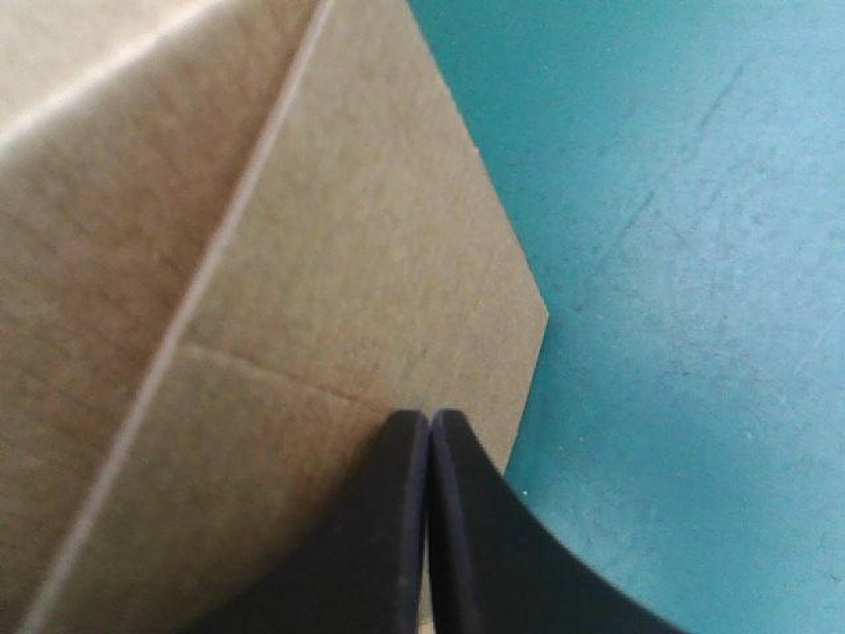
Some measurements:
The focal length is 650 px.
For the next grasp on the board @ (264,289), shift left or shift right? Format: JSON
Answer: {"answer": "left"}
